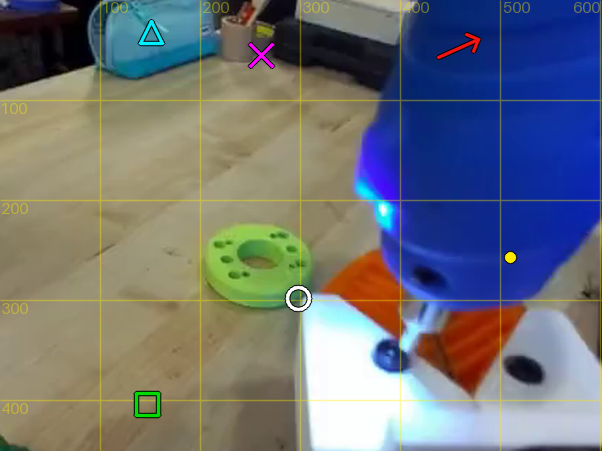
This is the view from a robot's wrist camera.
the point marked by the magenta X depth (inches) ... 35.6
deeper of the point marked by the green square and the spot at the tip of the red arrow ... point marked by the green square
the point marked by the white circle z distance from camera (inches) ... 16.1
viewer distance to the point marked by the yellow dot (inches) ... 4.5
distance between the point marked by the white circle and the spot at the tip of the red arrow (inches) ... 13.1
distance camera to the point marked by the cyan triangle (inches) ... 28.8
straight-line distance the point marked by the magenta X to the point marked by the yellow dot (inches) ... 33.7
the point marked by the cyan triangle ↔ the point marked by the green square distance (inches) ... 23.0
